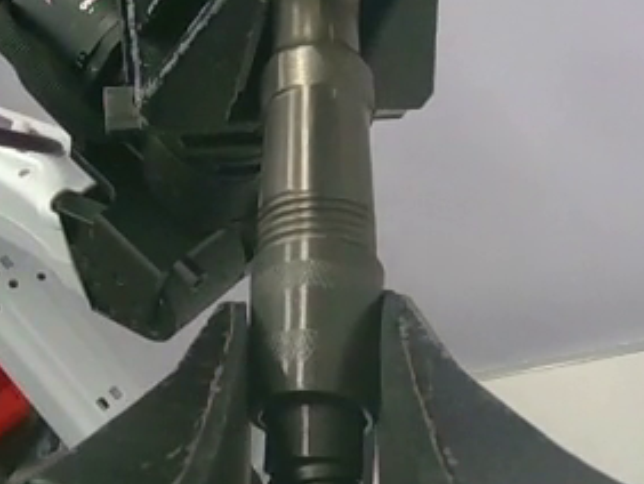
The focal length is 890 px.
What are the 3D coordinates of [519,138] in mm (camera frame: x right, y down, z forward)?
(168, -89, 755)

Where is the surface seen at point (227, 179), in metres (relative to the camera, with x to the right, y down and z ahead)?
(-0.032, -0.021, 0.303)

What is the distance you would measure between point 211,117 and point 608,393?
59.2 cm

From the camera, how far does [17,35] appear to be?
1.077 ft

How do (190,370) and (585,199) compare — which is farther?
(585,199)

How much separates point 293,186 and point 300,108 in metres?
0.01

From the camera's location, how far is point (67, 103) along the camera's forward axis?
332 mm

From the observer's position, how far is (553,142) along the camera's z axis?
2.473 ft

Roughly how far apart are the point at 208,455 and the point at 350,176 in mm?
64

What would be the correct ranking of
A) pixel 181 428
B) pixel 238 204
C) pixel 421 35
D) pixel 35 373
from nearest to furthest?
1. pixel 181 428
2. pixel 421 35
3. pixel 238 204
4. pixel 35 373

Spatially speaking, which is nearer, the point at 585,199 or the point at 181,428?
the point at 181,428

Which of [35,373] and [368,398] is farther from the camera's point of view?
[35,373]

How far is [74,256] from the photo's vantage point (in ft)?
1.21

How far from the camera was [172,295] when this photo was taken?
348mm

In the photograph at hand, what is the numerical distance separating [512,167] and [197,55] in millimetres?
618

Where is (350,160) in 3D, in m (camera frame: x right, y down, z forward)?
(0.005, -0.013, 0.143)

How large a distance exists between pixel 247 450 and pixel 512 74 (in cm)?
64.5

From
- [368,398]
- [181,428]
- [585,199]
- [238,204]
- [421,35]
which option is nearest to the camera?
[181,428]

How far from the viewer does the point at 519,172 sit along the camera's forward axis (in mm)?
771

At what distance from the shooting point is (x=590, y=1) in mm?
691

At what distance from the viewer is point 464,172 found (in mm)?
777

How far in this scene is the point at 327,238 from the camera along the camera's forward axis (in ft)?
0.44

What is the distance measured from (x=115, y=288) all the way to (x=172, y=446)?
0.28 meters
